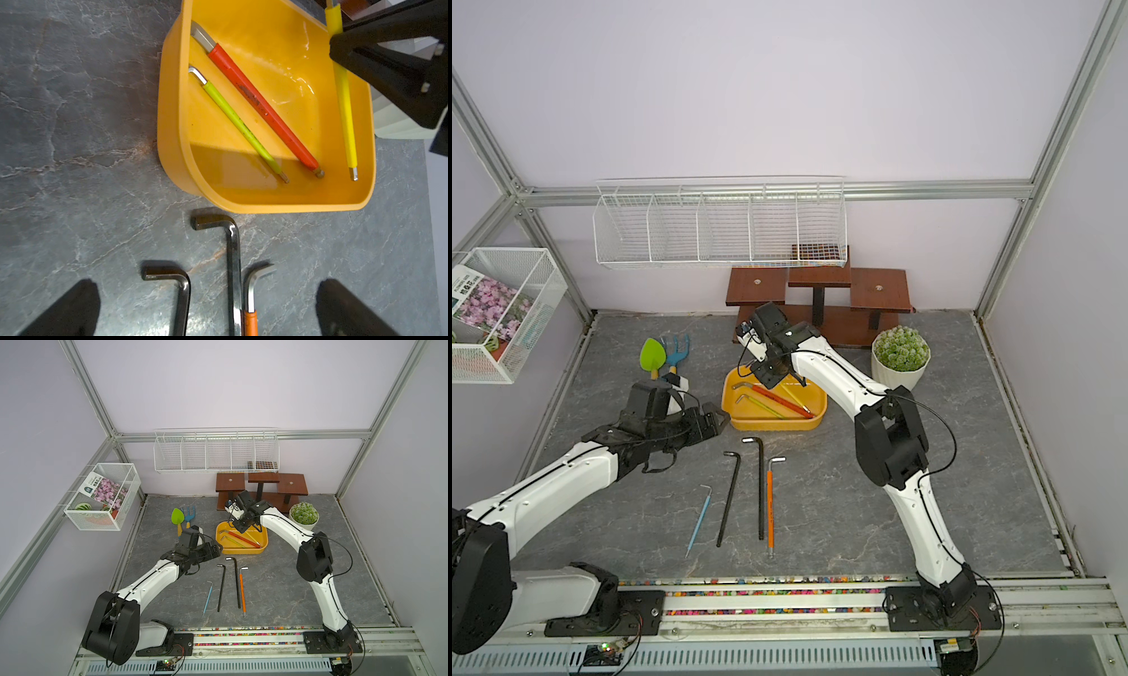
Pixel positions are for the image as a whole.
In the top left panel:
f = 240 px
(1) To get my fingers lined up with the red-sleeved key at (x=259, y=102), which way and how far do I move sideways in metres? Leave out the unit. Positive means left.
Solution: -0.057
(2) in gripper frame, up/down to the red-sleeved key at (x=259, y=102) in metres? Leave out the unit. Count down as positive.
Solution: -0.021
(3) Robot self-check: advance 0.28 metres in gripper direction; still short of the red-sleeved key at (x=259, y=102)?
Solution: no
